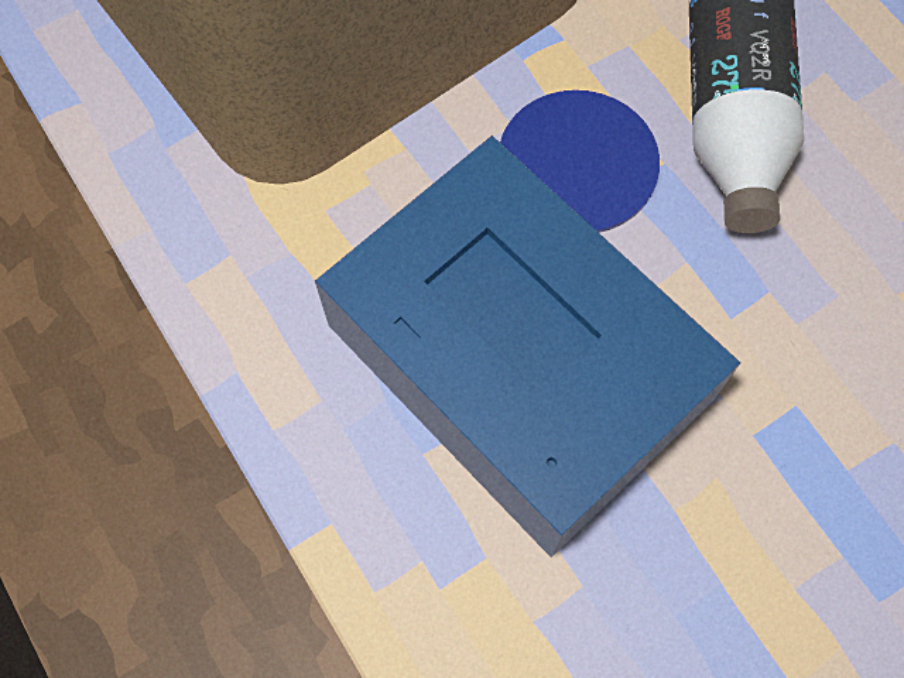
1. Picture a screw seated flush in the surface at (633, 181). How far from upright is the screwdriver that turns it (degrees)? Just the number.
0
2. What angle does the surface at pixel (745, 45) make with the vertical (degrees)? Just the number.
77
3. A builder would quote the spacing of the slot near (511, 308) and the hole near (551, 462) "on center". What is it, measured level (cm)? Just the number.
8.2
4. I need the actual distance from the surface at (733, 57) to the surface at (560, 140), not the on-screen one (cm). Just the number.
11.0
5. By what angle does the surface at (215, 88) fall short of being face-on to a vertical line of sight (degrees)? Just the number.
90
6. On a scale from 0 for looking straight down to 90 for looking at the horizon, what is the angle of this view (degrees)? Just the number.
21
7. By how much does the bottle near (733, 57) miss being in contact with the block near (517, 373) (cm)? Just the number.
7.1
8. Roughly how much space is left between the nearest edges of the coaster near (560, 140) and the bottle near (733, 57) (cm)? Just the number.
2.2
